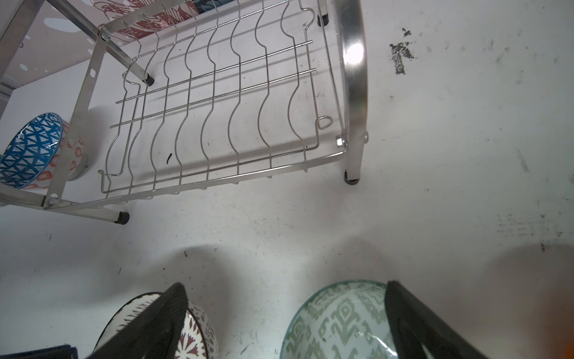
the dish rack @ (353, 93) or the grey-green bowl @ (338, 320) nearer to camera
dish rack
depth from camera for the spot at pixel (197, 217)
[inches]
9.9
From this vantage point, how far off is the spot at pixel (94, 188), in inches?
12.3
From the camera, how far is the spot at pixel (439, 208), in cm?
18.9
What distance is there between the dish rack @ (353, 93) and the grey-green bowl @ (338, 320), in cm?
18.1
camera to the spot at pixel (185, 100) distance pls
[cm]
31.2
